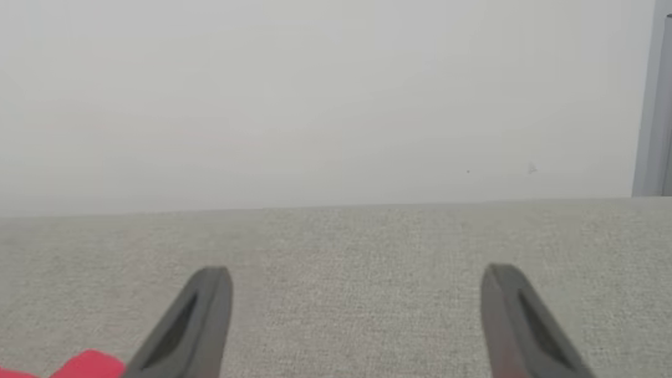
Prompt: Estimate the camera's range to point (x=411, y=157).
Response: 65.0 centimeters

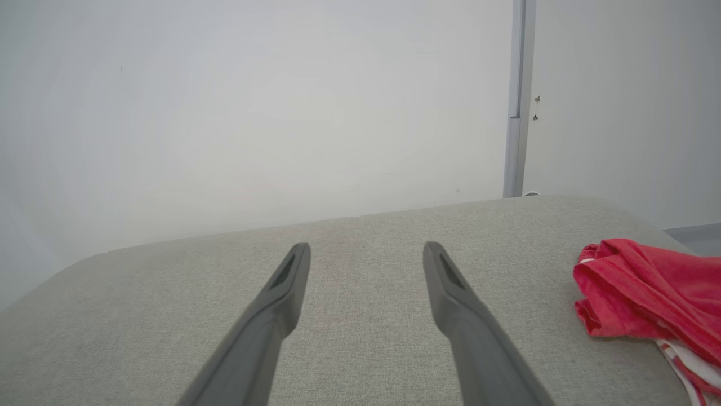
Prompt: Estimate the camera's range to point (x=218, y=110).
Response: 58.9 centimeters

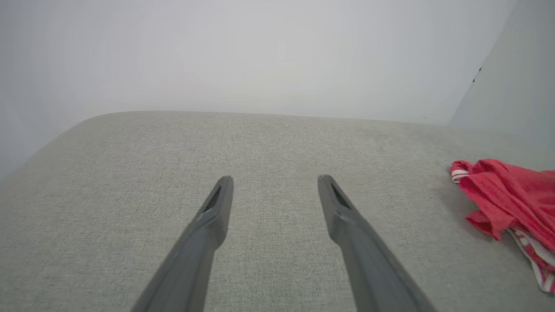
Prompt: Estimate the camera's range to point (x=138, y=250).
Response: 18.7 centimeters

